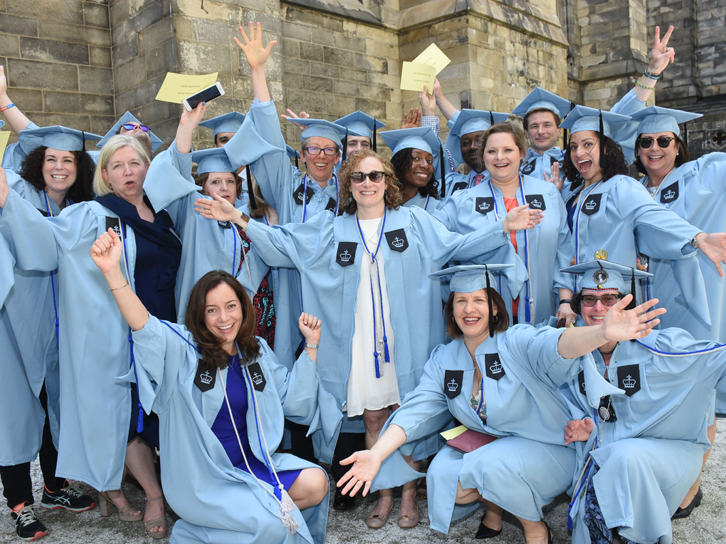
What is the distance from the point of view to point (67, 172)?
11.2 feet

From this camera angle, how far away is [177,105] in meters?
6.19

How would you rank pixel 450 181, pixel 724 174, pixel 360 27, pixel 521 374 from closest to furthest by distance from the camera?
pixel 521 374 → pixel 724 174 → pixel 450 181 → pixel 360 27

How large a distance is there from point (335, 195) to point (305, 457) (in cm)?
165

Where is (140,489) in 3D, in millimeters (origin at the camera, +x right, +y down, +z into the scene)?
(-1389, 1362, 3814)

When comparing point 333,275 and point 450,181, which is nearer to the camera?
point 333,275

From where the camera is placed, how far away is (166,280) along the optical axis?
3385 millimetres

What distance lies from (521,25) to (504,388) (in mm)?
7330

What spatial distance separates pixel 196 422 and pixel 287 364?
99 cm

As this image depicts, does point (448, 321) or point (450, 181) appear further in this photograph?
point (450, 181)

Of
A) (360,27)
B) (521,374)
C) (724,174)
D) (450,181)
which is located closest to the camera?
(521,374)

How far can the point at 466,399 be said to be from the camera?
3.13 m

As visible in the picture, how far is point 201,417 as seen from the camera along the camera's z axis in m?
2.83

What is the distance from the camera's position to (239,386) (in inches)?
118

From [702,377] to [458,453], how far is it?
117 cm

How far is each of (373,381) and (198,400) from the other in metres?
0.98

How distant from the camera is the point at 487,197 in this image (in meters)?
3.71

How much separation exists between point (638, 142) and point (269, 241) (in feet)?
7.53

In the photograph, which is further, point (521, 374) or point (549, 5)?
point (549, 5)

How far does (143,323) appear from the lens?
2.69 m

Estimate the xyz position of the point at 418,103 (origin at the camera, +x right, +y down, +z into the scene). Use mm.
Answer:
(797, -2410, 8813)

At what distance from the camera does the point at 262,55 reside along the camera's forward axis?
3742mm

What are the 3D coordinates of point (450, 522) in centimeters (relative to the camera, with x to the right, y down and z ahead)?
(44, 127, 311)
